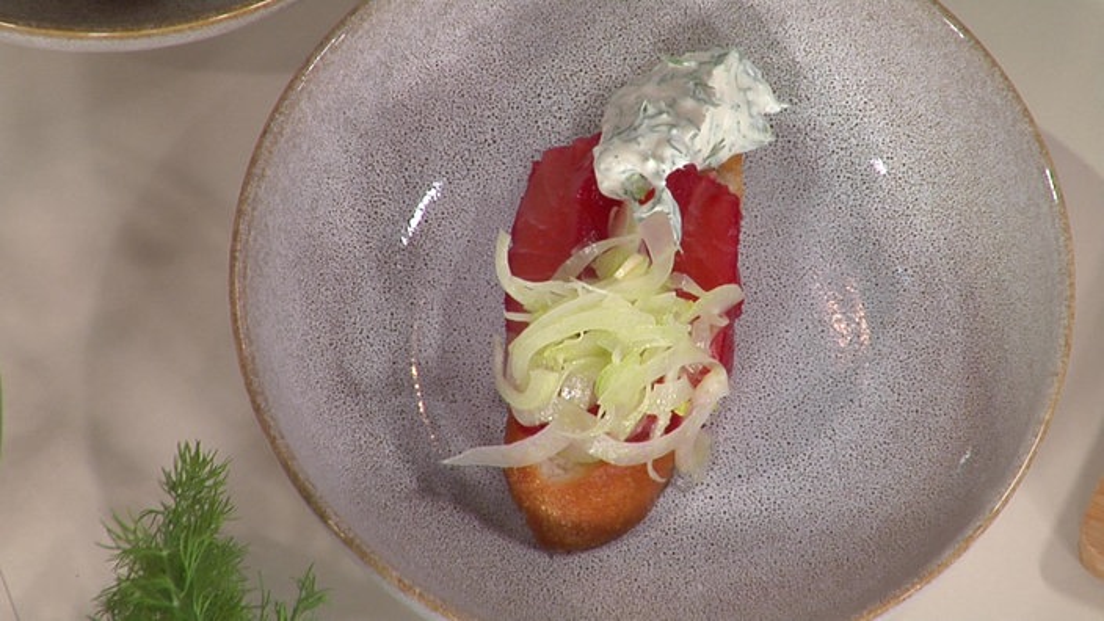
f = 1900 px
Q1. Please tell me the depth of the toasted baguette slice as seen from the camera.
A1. 53.9cm

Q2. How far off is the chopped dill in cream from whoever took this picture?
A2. 54.0cm

